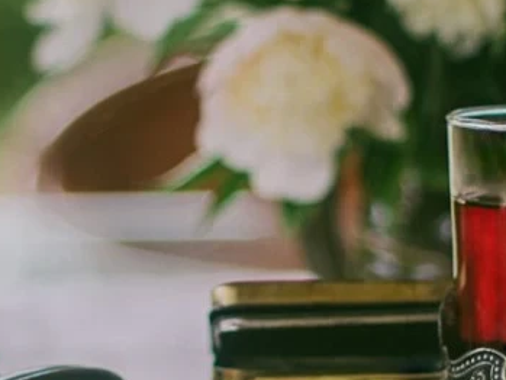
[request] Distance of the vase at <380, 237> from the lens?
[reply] approx. 119.5 cm
